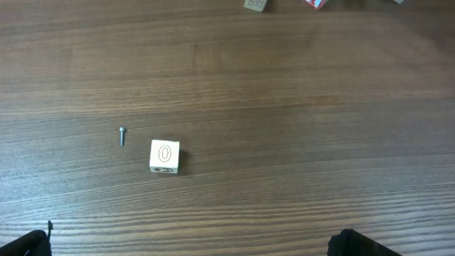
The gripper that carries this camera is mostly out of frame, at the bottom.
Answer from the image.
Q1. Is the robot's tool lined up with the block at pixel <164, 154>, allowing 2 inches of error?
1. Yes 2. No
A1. 2

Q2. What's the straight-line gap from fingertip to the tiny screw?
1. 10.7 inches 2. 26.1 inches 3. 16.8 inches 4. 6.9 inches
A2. 1

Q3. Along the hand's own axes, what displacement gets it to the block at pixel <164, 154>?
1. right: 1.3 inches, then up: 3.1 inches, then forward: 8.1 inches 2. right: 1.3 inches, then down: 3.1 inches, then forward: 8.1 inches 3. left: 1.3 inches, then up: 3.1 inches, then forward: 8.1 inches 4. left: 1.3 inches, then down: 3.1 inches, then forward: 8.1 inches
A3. 4

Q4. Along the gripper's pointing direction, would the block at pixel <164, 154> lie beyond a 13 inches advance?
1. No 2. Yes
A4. 1

